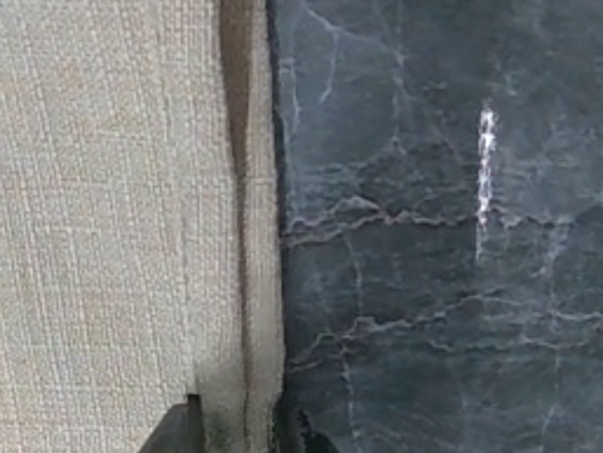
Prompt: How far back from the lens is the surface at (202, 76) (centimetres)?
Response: 13.5 centimetres

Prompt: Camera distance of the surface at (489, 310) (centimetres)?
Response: 14.3 centimetres

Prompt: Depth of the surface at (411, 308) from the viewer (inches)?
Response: 5.6 inches

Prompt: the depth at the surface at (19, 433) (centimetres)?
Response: 15.4 centimetres

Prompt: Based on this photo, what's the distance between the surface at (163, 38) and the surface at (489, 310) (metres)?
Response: 0.064 metres

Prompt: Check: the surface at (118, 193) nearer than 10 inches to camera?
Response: Yep

